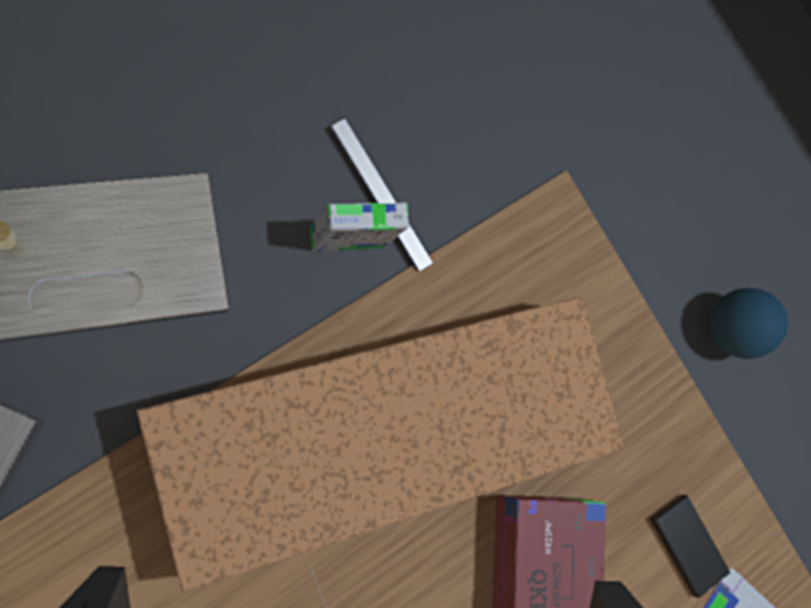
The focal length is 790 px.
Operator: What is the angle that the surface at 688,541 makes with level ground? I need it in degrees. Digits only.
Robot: 0
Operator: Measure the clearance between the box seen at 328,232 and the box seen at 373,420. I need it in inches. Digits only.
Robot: 2.1
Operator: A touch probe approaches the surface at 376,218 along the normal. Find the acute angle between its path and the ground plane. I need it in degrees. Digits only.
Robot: 89
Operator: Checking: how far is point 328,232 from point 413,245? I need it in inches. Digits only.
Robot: 2.6
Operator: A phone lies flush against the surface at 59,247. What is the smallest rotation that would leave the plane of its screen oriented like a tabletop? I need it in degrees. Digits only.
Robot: 0
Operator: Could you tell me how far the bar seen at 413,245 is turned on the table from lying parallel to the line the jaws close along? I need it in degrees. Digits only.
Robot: 56
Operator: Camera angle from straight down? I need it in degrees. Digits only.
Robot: 20
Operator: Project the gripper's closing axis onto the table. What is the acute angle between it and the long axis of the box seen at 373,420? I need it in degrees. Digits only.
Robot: 17
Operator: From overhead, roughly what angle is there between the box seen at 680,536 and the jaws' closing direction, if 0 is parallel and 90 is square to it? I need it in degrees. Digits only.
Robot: 57
